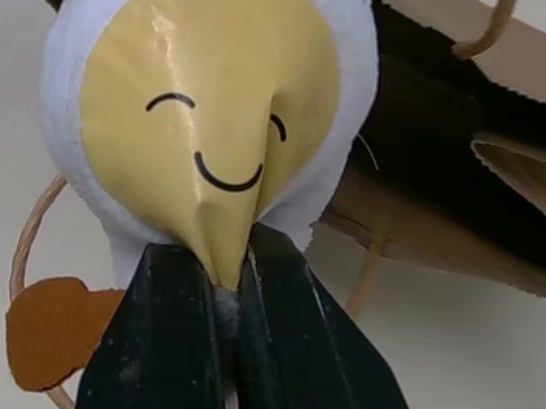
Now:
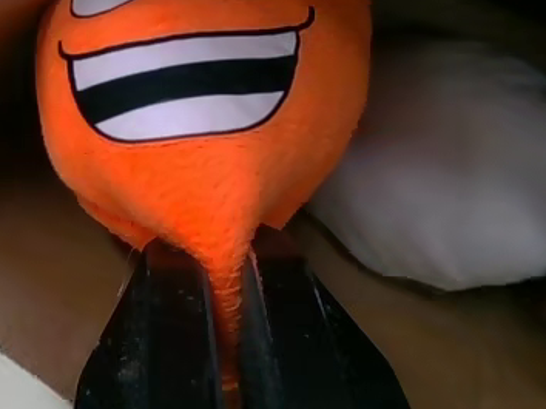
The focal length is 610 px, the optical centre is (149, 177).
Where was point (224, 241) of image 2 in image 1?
moved
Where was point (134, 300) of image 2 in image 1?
on the gripper
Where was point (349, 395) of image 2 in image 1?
on the gripper
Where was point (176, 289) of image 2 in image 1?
on the gripper
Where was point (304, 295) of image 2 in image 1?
on the gripper
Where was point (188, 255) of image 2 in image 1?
on the gripper
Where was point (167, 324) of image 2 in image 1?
on the gripper
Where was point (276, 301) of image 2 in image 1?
on the gripper
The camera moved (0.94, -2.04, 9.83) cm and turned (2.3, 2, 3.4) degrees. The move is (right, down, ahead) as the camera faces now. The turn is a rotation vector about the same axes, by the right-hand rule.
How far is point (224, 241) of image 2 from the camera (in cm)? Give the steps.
Match in image 1: it moved, so can't triangulate
Estimated depth ≈ 8.8 cm
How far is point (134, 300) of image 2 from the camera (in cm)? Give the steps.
Match in image 1: it moves with the camera, so can't triangulate
Estimated depth ≈ 7.9 cm
